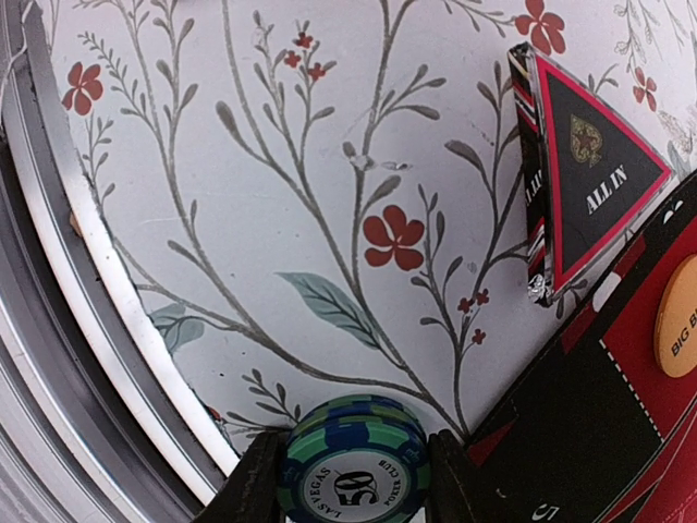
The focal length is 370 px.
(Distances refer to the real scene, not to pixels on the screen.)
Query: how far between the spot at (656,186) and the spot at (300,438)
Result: About 122 mm.
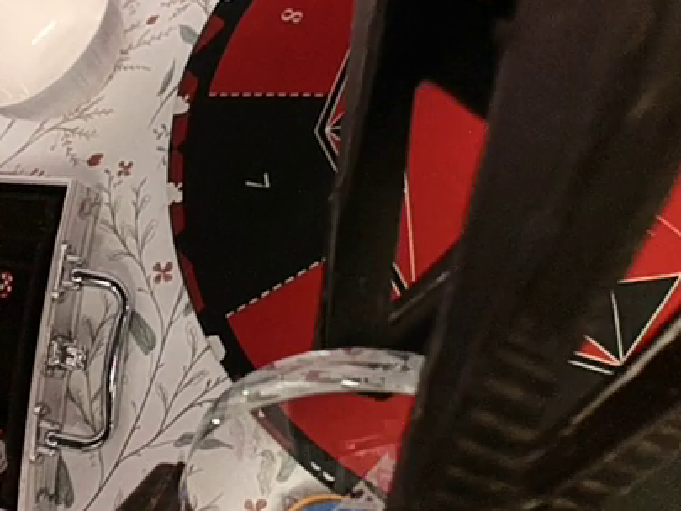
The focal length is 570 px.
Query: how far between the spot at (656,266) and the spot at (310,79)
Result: About 224 mm.
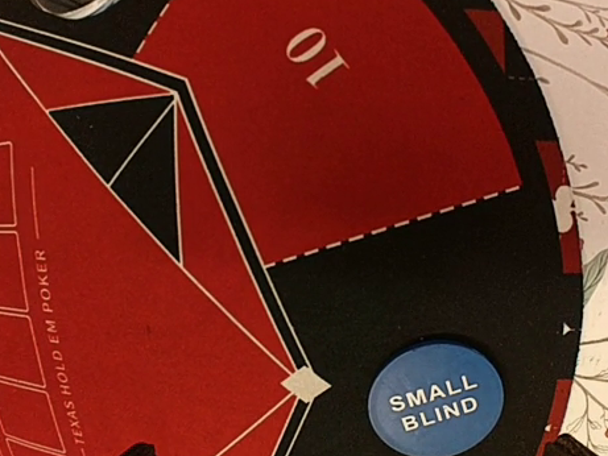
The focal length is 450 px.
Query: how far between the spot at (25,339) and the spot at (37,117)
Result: About 96 mm.
